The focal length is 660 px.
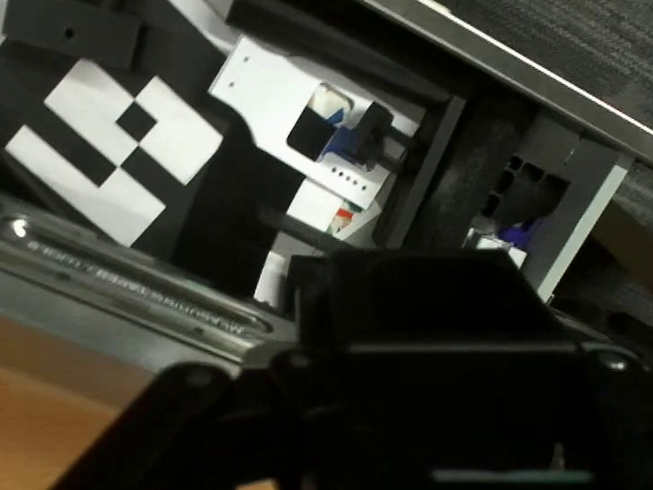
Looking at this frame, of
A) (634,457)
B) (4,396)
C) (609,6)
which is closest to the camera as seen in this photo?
(634,457)

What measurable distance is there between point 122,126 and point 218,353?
0.19 m

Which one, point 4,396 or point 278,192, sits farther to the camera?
point 278,192

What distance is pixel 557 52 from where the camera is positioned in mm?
1168

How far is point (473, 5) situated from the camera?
1.12 m

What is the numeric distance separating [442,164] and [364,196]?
0.06m

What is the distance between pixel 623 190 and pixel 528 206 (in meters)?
0.91

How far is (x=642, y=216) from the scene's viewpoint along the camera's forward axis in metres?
1.29

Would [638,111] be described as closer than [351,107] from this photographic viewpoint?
No

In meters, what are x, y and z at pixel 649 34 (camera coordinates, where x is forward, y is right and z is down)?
(1.181, 0.568, -0.371)

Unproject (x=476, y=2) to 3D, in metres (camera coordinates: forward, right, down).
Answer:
(1.124, 0.254, -0.413)

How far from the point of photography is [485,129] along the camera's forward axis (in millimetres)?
432

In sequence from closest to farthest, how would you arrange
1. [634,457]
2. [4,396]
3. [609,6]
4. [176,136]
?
[634,457] < [4,396] < [176,136] < [609,6]

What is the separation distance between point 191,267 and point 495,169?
0.720 feet

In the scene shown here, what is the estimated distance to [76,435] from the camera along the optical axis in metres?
0.24

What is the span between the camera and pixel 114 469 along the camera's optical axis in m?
0.09

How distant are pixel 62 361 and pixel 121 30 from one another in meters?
0.21

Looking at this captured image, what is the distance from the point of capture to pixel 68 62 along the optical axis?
411mm

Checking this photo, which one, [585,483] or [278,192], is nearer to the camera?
[585,483]

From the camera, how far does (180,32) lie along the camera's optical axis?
0.41m

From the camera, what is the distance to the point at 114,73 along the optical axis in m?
0.42

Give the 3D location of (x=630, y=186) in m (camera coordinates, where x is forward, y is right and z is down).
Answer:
(1.268, 0.572, -0.110)

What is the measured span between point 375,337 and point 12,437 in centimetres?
17.0
